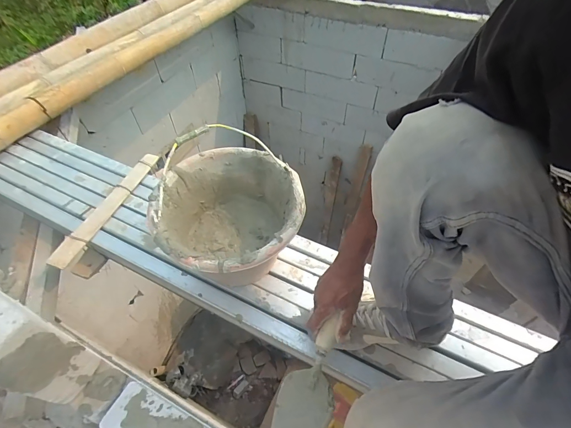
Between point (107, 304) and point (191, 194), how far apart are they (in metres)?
2.057

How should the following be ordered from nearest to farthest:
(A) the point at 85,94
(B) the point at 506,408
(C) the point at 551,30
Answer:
(C) the point at 551,30 < (B) the point at 506,408 < (A) the point at 85,94

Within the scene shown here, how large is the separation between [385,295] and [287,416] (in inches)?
9.48

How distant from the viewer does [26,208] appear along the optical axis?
2.814ft

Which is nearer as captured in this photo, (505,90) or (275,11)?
(505,90)

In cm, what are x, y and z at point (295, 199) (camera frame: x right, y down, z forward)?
(1.9, -2.7, 59.5)

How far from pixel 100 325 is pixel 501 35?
2.714 metres

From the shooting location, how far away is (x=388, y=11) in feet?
7.230

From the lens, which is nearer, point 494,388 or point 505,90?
point 505,90

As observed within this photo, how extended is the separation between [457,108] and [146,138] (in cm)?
212.9

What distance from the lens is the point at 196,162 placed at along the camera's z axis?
669mm

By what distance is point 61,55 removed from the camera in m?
1.101

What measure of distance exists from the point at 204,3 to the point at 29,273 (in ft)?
4.827

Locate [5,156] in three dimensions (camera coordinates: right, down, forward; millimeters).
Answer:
(-817, -167, 927)

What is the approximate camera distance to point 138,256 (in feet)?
2.440

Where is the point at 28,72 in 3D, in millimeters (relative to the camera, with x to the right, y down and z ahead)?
(-853, -470, 1053)

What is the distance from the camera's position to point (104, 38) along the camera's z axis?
4.077 feet

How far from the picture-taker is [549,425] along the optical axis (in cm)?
26.9

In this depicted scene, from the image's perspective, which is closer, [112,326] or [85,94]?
[85,94]

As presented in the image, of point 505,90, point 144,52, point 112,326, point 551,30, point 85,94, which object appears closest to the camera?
point 551,30

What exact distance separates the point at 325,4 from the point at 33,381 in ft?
8.683

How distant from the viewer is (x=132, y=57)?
1219mm

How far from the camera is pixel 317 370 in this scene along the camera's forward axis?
52.8 centimetres
